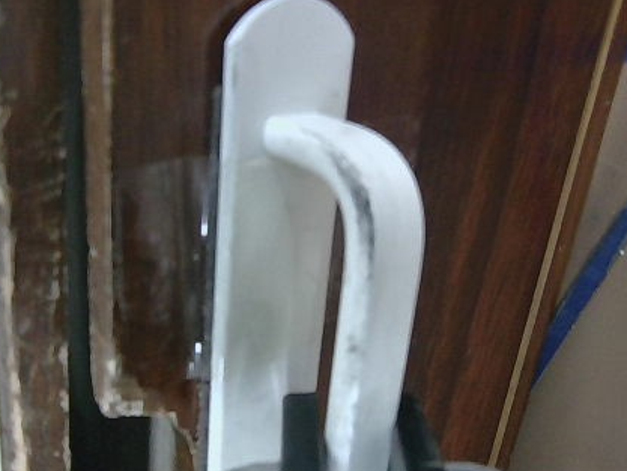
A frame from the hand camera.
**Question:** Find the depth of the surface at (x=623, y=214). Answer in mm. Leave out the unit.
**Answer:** 252

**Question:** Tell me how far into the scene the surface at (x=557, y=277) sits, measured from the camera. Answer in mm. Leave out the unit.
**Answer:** 269

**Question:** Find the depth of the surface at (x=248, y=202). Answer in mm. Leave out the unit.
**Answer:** 140

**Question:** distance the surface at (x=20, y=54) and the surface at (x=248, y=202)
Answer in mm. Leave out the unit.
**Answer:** 49

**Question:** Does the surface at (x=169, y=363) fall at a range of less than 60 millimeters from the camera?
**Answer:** nope

